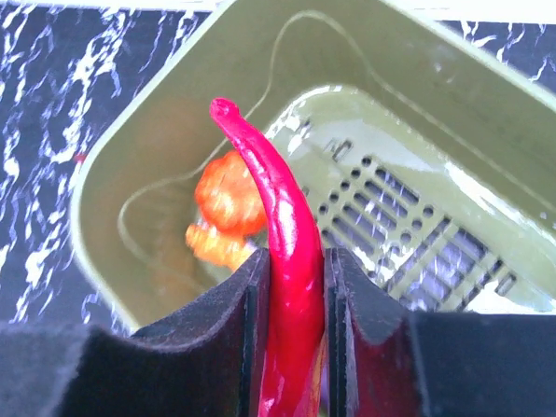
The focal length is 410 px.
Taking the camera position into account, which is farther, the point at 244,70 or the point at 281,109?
the point at 281,109

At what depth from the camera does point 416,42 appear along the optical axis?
270 millimetres

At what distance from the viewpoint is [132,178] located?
327 mm

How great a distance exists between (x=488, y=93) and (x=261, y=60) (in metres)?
0.18

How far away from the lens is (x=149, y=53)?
1.707 feet

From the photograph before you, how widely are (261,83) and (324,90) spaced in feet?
0.25

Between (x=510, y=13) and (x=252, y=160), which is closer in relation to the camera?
(x=252, y=160)

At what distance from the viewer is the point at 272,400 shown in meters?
0.13

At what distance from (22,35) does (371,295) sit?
67.1 centimetres

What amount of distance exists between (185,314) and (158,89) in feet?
0.80

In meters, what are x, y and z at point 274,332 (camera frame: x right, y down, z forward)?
(-0.001, 0.039, 0.129)

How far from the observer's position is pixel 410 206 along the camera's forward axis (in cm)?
37.2

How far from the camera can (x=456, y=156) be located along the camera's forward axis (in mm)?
357

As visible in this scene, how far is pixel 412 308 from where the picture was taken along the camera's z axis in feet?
1.16

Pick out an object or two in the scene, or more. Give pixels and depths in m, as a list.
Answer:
- red chili (284, 233): 0.134 m

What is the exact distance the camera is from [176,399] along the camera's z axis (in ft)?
0.16

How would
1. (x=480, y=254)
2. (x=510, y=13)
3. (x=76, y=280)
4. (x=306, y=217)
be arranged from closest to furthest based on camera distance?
(x=306, y=217)
(x=480, y=254)
(x=510, y=13)
(x=76, y=280)

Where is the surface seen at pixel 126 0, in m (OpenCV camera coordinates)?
(-0.196, -0.271, 0.547)
